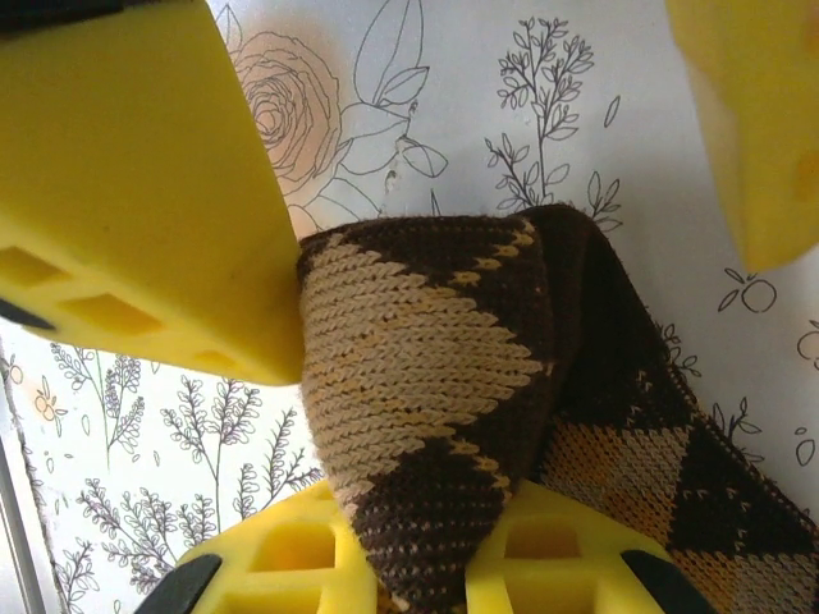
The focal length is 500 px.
The distance from the fingertips to the brown sock near [422, 371] is 40 mm.
